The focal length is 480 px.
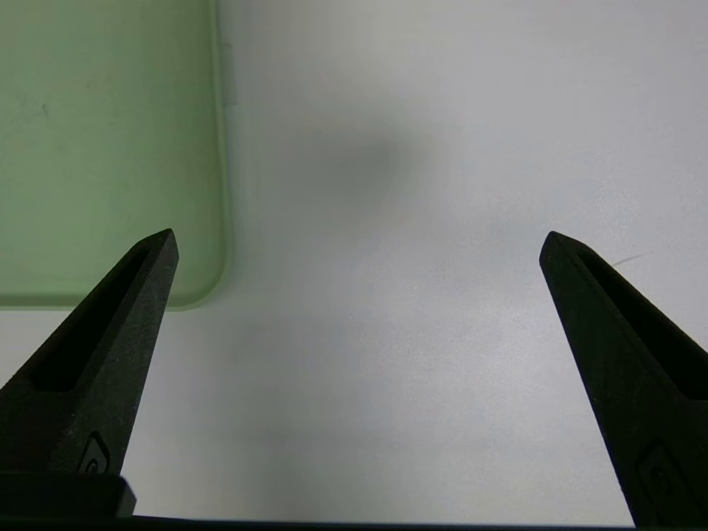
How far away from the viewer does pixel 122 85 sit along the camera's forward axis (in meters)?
0.252

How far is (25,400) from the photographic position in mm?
66

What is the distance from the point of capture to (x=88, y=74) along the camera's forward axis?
0.252m

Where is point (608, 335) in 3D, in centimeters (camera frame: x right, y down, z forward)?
(4.7, 1.3, 9.3)

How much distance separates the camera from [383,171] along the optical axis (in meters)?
0.252

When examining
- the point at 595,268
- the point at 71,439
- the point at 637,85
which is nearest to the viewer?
the point at 71,439

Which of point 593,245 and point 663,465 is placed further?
point 593,245

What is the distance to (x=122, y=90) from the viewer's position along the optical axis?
0.829 ft

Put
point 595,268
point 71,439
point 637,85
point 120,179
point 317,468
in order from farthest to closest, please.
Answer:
point 317,468 → point 120,179 → point 637,85 → point 595,268 → point 71,439

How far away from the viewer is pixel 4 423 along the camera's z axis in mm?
62

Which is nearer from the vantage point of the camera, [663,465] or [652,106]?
[663,465]

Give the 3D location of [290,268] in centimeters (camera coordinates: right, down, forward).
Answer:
(-3.6, 0.2, 26.4)

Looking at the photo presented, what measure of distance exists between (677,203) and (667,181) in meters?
0.012

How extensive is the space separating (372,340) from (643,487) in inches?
7.48

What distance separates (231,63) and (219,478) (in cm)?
24.3

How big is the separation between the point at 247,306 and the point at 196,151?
9.0 cm

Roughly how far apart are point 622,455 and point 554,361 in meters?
0.185

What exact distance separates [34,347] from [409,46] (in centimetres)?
28.3

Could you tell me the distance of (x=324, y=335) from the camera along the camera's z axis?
26.9 cm

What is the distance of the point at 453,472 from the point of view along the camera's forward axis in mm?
277

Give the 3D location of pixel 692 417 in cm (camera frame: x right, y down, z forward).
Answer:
(4.8, 2.2, 7.2)

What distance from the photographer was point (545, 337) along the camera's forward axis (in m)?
0.260

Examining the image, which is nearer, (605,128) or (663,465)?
(663,465)
